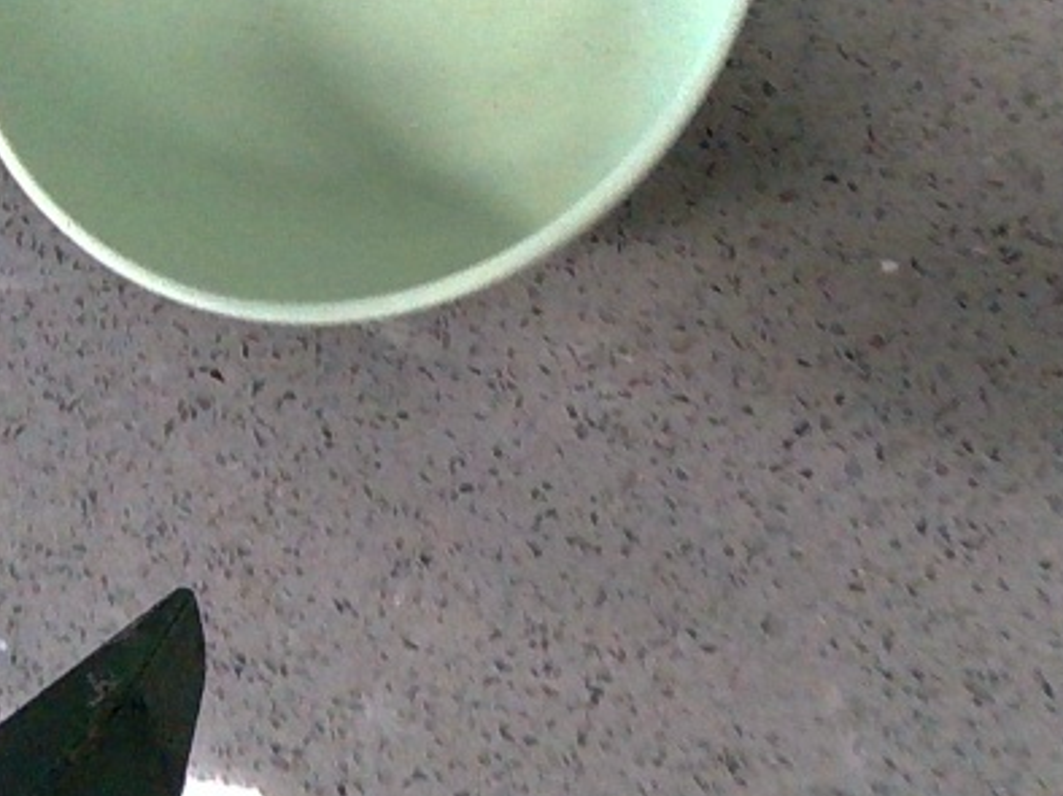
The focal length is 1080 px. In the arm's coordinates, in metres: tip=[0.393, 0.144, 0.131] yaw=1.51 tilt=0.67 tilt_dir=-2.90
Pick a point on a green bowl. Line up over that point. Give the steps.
Green bowl: pixel (338, 6)
Spot straight below the gripper: (700, 561)
Offset right in the picture ≈ -0.073 m
Offset up in the picture ≈ 0.111 m
Picture right, in the arm's axes = (cos(yaw), sin(yaw)) = (cos(1.51), sin(1.51)) = (0.061, 0.998)
Picture up, in the arm's axes = (-sin(yaw), cos(yaw)) = (-0.998, 0.061)
Move = offset right × picture right + offset up × picture up = -0.073 × (0.061, 0.998) + 0.111 × (-0.998, 0.061) = (-0.115, -0.066) m
Target = tip + move = (0.393, 0.144) + (-0.115, -0.066) = (0.278, 0.078) m
Distance to move = √((-0.115)² + (-0.066)²) = 0.133 m
Lined up to begin with (within 0.02 m)? 0.133 ≥ 0.02, so no
